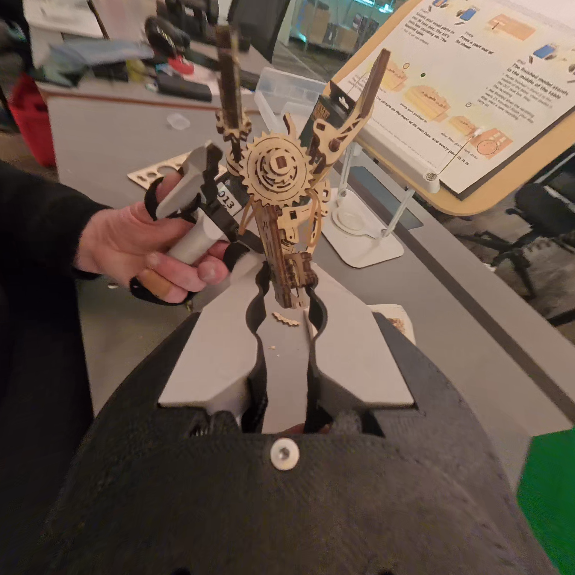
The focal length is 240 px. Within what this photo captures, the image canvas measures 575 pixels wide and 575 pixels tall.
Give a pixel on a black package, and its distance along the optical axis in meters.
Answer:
(326, 112), 0.373 meters

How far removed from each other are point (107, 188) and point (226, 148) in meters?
0.274

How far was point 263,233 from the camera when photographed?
0.380 ft

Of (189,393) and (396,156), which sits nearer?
(189,393)

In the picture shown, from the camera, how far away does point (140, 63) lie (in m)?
0.609

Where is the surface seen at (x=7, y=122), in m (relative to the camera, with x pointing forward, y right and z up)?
(1.325, -1.537, 0.905)

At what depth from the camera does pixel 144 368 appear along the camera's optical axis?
71 mm

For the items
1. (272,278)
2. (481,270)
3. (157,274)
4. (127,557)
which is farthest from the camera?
(481,270)

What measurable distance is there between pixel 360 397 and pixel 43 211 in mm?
337

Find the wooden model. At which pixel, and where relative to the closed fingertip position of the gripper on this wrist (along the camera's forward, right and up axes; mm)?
(280, 180), offset (-52, -4, 29)

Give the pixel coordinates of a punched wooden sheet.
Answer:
[155, 174]

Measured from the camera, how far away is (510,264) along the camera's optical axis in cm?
193.8

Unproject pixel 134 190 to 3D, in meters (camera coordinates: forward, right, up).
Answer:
(0.407, -0.258, 0.165)

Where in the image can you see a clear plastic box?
(286,90)

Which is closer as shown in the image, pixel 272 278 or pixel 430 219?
pixel 272 278

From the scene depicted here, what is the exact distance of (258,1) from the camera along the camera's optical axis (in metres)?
1.245

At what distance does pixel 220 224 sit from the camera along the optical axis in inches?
10.20

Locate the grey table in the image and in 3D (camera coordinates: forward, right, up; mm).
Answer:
[389,295], at (425, 179, -15)

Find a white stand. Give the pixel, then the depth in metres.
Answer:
(373, 248), 0.487 metres

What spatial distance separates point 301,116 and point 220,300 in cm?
63.4

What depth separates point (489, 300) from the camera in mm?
495

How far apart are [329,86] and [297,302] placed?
1.373 ft

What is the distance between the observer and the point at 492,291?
20.22 inches
